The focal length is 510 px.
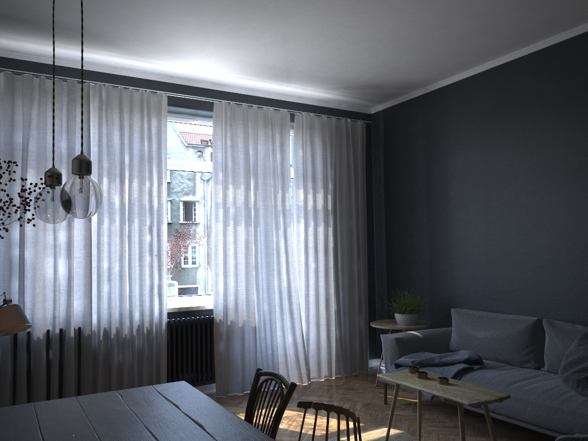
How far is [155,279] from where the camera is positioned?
4.50 metres

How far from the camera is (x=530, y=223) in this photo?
13.8 feet

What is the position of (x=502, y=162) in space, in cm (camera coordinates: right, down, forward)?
(183, -58, 447)

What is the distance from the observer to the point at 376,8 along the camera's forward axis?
3528 mm

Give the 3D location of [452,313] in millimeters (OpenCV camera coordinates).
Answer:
(1406, 757, 4524)

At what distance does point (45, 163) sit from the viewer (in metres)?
4.08

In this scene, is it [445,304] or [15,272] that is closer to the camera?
[15,272]

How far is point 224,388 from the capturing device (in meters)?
4.71

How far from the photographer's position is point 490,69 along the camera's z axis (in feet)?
15.0

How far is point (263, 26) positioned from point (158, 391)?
2.71 metres

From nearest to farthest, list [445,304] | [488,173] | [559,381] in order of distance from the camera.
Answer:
1. [559,381]
2. [488,173]
3. [445,304]

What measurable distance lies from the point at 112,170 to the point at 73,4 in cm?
135

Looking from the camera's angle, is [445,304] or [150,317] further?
[445,304]

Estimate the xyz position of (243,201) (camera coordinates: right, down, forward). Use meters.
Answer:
(-0.49, -0.27, 4.95)

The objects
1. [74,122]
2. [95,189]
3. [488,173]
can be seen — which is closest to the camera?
[95,189]

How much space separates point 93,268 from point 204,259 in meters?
1.18

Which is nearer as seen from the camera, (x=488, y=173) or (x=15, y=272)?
(x=15, y=272)

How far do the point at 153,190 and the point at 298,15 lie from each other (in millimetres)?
1930

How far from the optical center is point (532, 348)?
3851mm

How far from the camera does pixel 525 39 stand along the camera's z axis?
13.4 feet

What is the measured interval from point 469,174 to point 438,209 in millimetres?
496

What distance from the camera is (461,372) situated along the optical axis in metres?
3.77

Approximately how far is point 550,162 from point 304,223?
7.62ft
